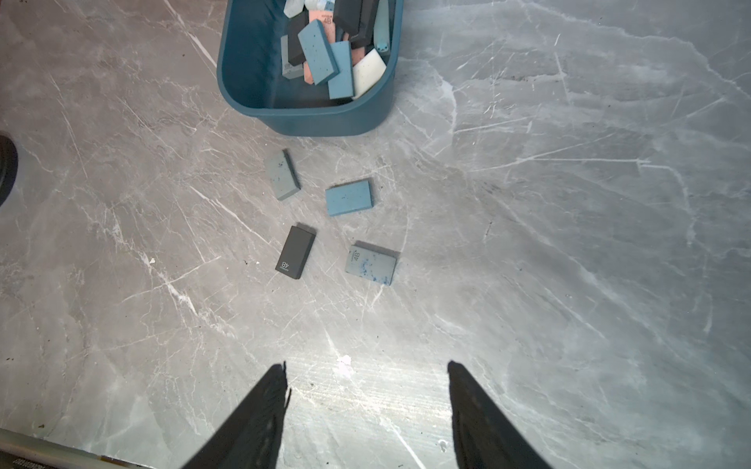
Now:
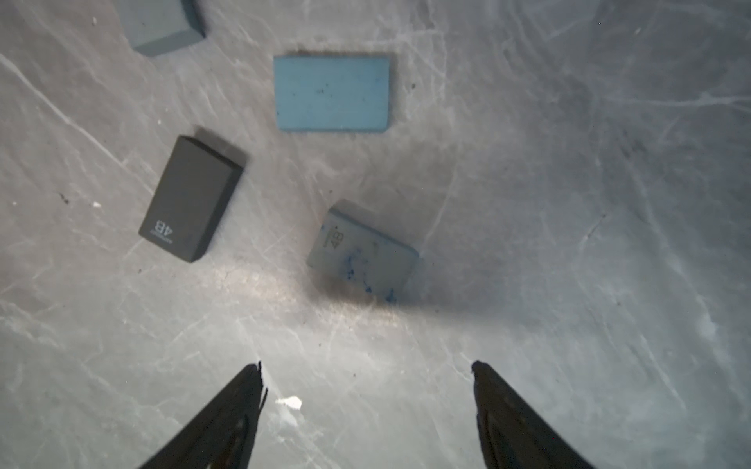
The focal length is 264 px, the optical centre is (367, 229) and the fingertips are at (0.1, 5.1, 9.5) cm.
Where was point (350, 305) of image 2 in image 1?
[369, 293]
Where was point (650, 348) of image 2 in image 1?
[555, 295]
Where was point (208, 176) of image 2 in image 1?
[302, 239]
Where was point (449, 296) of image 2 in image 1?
[420, 281]
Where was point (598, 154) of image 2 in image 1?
[475, 195]
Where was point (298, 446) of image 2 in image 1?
[351, 392]
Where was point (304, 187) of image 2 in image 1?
[341, 238]
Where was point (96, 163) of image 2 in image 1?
[259, 245]
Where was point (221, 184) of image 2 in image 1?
[307, 242]
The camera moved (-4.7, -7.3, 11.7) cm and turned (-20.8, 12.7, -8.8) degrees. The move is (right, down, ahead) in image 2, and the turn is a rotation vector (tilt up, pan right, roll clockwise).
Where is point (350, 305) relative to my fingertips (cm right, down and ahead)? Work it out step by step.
Same point in image 1: (369, 293)
Lens distortion: small
Without the rotation = (369, 293) rotated by (20.8, -12.7, 8.8) degrees = (307, 191)
Shift in y = 191 - 305 = -114 px
Pixels from centre = 191 - 229 = -38 px
Depth = (focal length * move down - pixels from centre * move ahead) / shift = (264 * (-7.3) - (-38) * 11.7) / (-114) = (-1927.2 - (-444.6)) / (-114) = -1482.6 / (-114) = 13.0 cm
Right of the camera ≈ -0.8 cm
Down from the camera ≈ 3.5 cm
From the fingertips = (right, down, depth) - fingertips = (-0.8, 3.5, 13.0) - (0.1, 5.1, 9.5) = (-0.9, -1.6, 3.5) cm
Between the fingers? no
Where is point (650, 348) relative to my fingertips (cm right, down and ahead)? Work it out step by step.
Same point in image 1: (555, 295)
Lens distortion: small
Without the rotation = (555, 295) rotated by (20.8, -12.7, 8.8) degrees = (469, 216)
Shift in x = 469 - 650 = -181 px
Pixels from centre = 469 - 367 = 102 px
Depth = (focal length * move right - pixels from centre * move ahead) / shift = (264 * (-4.7) - 102 * 11.7) / (-181) = (-1240.8 - 1193.4) / (-181) = -2434.2 / (-181) = 13.4 cm
Right of the camera ≈ 14.5 cm
Down from the camera ≈ 5.7 cm
From the fingertips = (right, down, depth) - fingertips = (14.5, 5.7, 13.4) - (0.1, 5.1, 9.5) = (14.4, 0.6, 3.9) cm
Between the fingers? no
